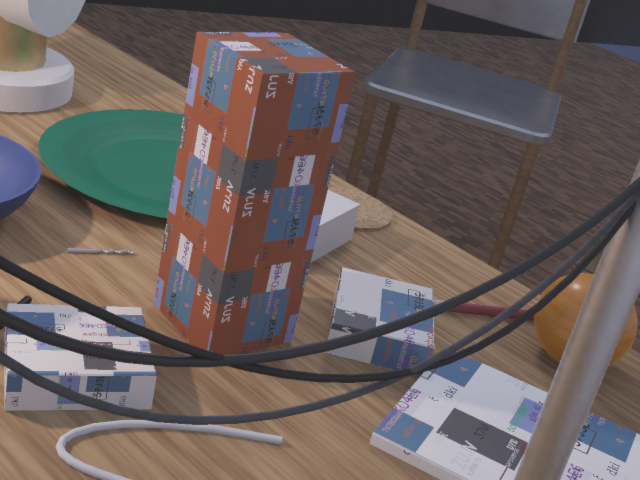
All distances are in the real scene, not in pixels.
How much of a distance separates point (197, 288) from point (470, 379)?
0.671 feet

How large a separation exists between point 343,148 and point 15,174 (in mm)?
2322

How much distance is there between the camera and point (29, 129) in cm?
92.7

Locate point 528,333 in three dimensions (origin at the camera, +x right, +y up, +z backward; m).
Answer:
(0.169, -0.076, -0.780)

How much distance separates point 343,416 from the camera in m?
0.628

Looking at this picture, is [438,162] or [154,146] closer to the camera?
[154,146]

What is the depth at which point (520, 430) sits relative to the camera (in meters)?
0.641

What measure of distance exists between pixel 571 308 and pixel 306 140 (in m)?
0.249

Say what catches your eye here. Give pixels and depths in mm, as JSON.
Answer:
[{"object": "box", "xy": [376, 308], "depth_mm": 709}]

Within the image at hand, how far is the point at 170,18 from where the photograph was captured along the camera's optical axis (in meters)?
3.979

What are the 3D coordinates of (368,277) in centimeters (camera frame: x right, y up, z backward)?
(3.8, -2.9, -74.9)

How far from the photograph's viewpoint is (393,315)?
0.705 metres

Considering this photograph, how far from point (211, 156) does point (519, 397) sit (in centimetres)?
27.4

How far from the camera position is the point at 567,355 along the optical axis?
0.448 metres

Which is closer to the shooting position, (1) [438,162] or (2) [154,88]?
(2) [154,88]

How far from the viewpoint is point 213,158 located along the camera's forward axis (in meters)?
0.611

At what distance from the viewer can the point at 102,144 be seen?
36.18 inches

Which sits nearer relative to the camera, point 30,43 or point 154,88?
point 30,43
